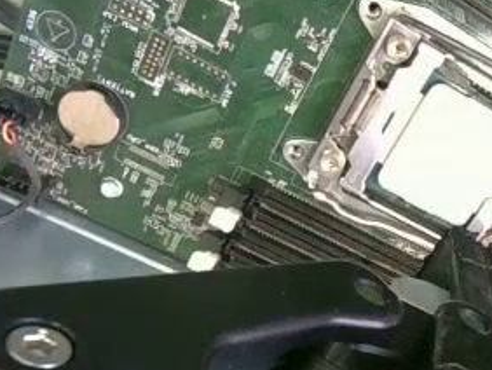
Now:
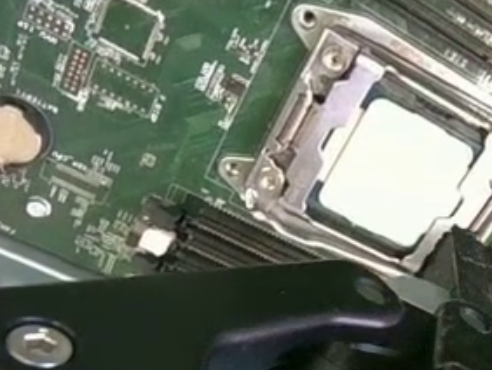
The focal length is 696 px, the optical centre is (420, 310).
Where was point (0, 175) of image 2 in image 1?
[78, 157]
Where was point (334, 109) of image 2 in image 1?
[395, 94]
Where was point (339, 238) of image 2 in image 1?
[394, 217]
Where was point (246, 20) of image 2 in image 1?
[316, 10]
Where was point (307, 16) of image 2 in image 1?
[373, 7]
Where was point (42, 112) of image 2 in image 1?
[120, 97]
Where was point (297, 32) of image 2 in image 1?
[363, 21]
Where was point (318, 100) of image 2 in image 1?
[381, 86]
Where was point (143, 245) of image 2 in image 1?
[213, 222]
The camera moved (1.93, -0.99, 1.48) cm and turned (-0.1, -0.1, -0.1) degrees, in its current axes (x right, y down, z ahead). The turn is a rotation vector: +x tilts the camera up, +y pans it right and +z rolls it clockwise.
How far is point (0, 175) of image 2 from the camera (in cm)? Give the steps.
Same point in image 1: (78, 157)
Lens distortion: too large to triangulate
Depth ≈ 23.1 cm
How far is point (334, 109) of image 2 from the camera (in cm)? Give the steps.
Same point in image 1: (395, 94)
Lens distortion: small
With the camera's turn undone = (395, 94) rotated by (0.1, 0.1, 0.1) degrees = (397, 93)
Parallax in x = 397 − 334 = 63 px
Pixels from centre = 397 − 420 = -23 px
Depth = (focal length × move right − pixels from centre × move ahead) / parallax = (696 × 1.93 − (-23) × 1.48) / 63 = (1343.28 − (-34.04)) / 63 = 1377.32 / 63 = 21.9 cm
